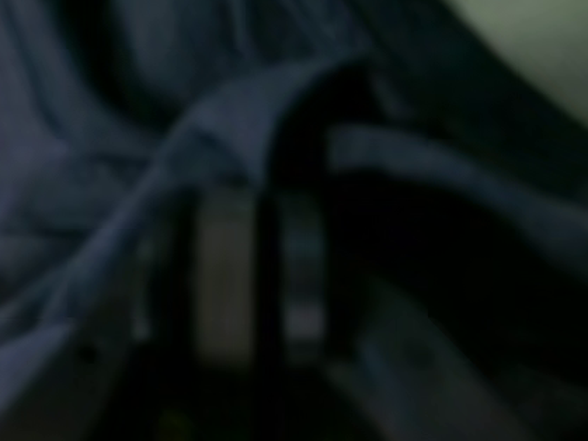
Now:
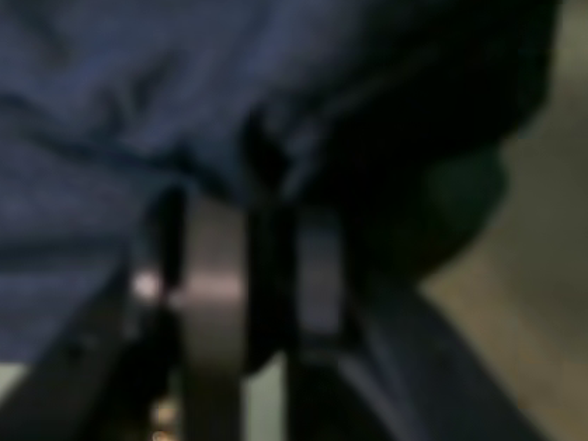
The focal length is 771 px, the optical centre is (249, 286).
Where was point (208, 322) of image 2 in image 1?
moved
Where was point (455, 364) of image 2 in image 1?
on the gripper
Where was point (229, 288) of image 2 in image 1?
moved
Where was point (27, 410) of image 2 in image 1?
on the gripper
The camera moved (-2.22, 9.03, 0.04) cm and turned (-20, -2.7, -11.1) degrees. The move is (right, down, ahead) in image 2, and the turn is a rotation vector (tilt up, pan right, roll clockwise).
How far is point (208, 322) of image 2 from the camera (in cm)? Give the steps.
Match in image 1: it moved, so can't triangulate
Depth ≈ 9.2 cm
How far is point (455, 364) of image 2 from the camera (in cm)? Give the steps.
Match in image 1: it moves with the camera, so can't triangulate
Depth ≈ 7.9 cm
